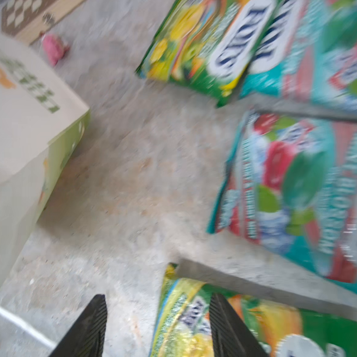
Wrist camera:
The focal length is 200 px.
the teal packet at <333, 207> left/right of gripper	Right
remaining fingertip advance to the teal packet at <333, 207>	8 centimetres
